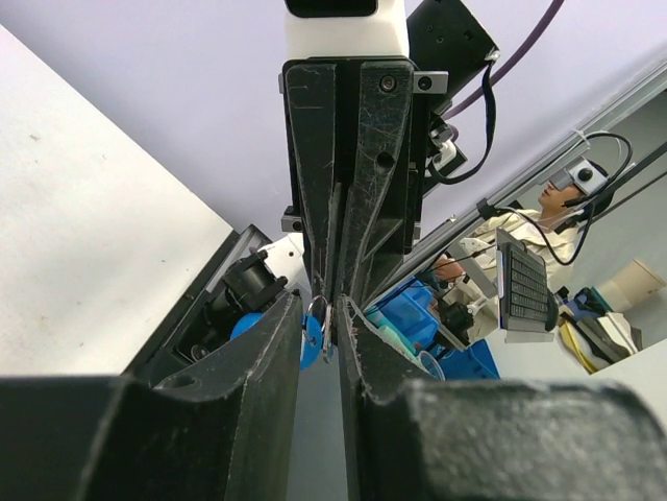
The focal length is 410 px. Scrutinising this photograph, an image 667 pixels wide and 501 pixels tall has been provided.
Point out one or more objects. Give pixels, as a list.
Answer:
- ring (318, 307)

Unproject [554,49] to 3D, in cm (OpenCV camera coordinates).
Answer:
(36.0, -33.0, 65.2)

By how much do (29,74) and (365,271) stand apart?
78.1 centimetres

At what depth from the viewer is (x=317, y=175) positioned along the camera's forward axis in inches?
7.11

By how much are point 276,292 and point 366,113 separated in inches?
16.42

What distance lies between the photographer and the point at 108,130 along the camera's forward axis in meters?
0.74

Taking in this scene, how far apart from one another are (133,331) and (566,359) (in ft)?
8.59

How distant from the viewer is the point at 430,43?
238 millimetres

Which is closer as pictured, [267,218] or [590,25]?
[590,25]

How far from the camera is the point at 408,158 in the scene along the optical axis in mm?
196

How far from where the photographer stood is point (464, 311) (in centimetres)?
151.1

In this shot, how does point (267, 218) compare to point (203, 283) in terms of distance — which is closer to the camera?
point (203, 283)

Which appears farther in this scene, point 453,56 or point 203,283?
point 203,283

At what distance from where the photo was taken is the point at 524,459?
0.099ft

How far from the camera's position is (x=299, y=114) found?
180 millimetres

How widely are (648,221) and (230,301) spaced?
10.563 feet

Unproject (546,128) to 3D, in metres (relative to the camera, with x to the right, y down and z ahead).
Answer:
(0.378, -0.221, 0.713)

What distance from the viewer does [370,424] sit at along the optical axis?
48 mm
